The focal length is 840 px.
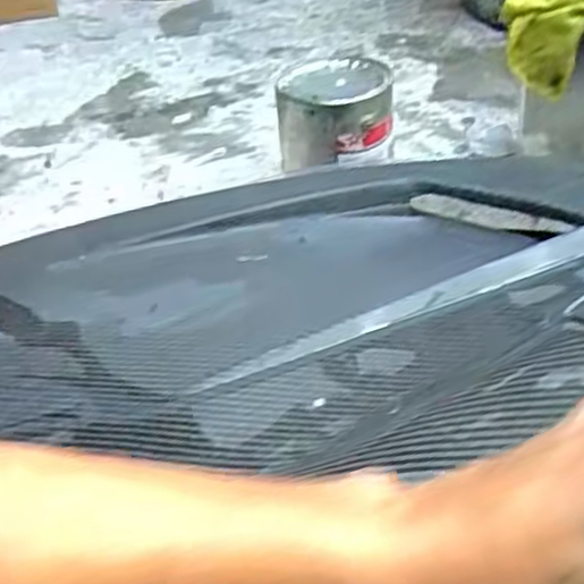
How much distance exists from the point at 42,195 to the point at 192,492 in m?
1.17

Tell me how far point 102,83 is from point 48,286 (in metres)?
1.20

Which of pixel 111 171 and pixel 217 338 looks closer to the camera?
pixel 217 338

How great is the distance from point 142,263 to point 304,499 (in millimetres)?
397

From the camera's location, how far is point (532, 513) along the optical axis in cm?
29.2

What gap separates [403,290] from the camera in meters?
0.58

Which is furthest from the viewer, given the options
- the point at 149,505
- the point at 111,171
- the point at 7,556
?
the point at 111,171

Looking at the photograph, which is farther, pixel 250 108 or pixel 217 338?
pixel 250 108

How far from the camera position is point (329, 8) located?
6.734 ft

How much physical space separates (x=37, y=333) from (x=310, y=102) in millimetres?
631

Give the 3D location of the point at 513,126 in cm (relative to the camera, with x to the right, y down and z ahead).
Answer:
(37.8, -28.3, 144.4)

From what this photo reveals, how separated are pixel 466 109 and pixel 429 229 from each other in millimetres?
905

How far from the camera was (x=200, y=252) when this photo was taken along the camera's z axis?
26.95 inches

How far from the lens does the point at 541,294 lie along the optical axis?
55.8cm

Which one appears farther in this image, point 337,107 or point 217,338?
point 337,107

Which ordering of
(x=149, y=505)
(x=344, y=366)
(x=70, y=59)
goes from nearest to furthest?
1. (x=149, y=505)
2. (x=344, y=366)
3. (x=70, y=59)

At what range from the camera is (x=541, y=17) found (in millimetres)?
1190

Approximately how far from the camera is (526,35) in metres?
1.22

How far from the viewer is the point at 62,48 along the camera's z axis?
6.302 feet

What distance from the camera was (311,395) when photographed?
19.79 inches

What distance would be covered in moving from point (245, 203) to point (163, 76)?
3.570 feet

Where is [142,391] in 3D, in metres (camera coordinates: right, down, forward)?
(-0.095, 0.063, 0.529)

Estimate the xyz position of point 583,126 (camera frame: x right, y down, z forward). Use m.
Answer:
(0.448, -0.255, 1.302)
